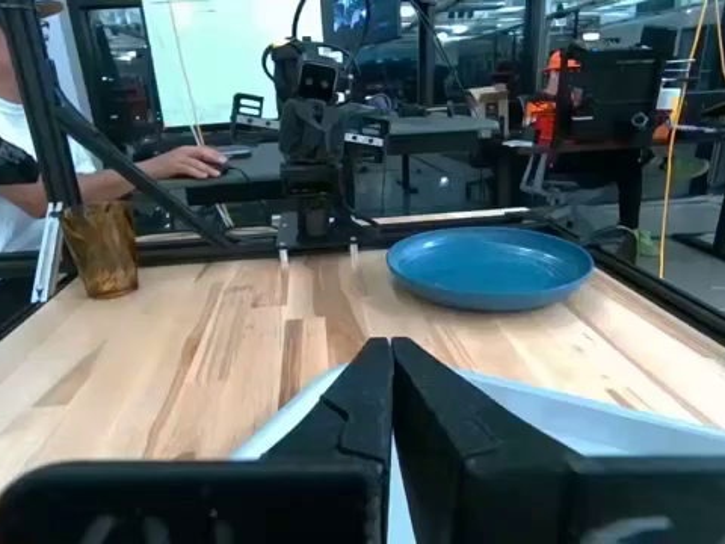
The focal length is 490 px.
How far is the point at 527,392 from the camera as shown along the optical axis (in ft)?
1.22

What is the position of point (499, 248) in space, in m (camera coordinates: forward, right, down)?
(0.701, 0.193, -0.033)

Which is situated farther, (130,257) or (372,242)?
(372,242)

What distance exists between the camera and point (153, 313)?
584 millimetres

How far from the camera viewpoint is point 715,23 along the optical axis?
2.87 m

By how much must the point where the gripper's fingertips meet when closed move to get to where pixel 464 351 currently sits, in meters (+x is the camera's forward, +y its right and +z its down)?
(0.365, 0.090, 0.057)

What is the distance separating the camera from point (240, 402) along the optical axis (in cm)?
41.0

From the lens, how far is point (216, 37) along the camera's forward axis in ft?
9.21

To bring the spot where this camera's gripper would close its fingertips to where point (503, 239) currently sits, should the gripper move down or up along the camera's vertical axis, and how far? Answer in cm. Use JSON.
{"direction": "up", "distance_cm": 6.5}

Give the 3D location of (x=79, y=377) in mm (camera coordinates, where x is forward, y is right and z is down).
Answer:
(454, -269, 100)

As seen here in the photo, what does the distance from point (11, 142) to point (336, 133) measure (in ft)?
2.35

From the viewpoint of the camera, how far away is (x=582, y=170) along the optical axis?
8.952 feet

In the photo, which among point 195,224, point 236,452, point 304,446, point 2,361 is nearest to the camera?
point 304,446

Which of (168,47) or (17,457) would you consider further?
(168,47)

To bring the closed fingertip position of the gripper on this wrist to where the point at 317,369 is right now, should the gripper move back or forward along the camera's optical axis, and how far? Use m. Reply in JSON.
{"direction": "forward", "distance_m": 0.346}

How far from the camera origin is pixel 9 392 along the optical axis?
1.420ft

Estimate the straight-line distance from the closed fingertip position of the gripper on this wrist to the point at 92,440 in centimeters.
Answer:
35.4

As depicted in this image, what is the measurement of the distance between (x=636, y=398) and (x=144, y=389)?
1.366ft

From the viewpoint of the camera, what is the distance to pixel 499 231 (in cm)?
71.7

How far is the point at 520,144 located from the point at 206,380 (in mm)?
2216

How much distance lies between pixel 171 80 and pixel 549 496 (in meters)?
3.31

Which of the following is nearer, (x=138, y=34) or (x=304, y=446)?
(x=304, y=446)

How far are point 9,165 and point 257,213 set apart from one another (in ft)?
1.56

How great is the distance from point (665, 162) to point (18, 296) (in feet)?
9.67

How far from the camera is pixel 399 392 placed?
8.5 cm

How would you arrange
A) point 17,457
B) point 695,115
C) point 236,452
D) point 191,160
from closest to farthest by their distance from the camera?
point 236,452, point 17,457, point 191,160, point 695,115

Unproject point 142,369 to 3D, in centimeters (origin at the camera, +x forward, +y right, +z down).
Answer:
(46.2, -21.1, 9.4)
